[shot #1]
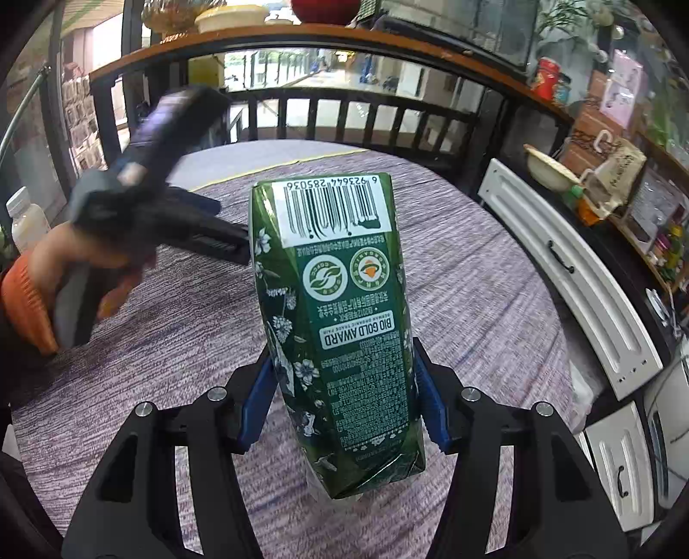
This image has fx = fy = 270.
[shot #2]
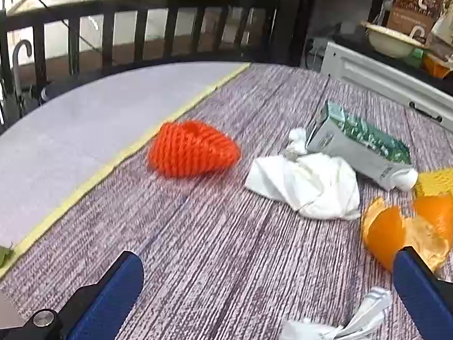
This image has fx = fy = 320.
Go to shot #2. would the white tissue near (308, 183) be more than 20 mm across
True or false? True.
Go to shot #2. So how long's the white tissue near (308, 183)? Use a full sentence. End to end, the white tissue near (308, 183) spans about 110 mm.
